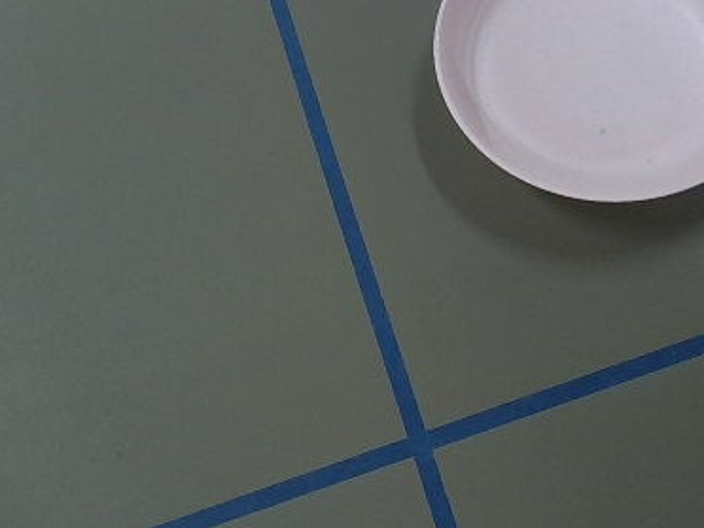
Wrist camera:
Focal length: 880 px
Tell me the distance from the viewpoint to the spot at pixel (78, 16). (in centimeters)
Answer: 59 cm
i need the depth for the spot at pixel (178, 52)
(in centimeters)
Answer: 57 cm
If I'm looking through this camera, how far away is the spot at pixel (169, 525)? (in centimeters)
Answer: 47 cm
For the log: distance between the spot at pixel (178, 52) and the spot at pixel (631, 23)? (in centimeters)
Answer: 28 cm
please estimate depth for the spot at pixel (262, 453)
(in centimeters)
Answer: 47 cm
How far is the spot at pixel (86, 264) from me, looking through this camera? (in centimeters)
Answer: 53 cm
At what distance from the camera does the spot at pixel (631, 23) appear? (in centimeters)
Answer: 51 cm
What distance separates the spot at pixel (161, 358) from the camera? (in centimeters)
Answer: 50 cm
